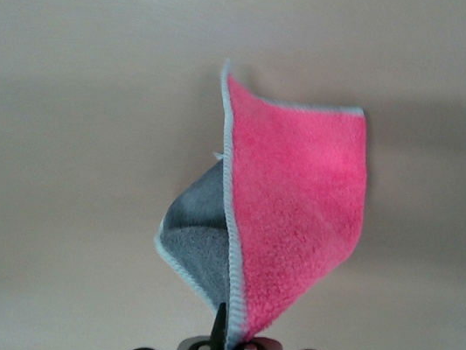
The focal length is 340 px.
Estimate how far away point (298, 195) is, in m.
0.200
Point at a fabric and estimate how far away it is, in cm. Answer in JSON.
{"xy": [270, 220], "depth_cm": 16.4}
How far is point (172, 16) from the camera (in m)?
0.230
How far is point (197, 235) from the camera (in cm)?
18.9
